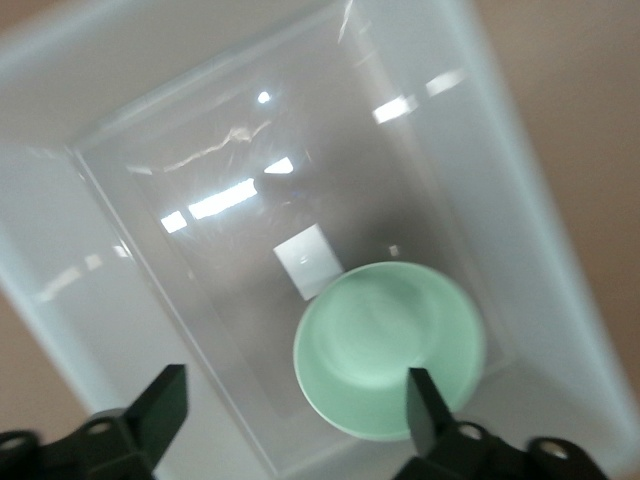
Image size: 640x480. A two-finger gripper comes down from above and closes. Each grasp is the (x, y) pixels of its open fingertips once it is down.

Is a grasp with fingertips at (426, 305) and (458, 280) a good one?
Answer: Yes

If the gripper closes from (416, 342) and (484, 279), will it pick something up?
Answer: No

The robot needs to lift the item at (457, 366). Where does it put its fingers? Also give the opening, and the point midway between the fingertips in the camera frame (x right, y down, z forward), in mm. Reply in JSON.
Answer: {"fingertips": [[419, 303], [454, 267]], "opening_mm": 35, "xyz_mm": [80, 29, 272]}

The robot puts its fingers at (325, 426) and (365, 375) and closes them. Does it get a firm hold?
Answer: Yes

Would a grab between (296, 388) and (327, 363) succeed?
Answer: Yes

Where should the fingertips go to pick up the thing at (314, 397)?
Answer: [[304, 410], [417, 394]]

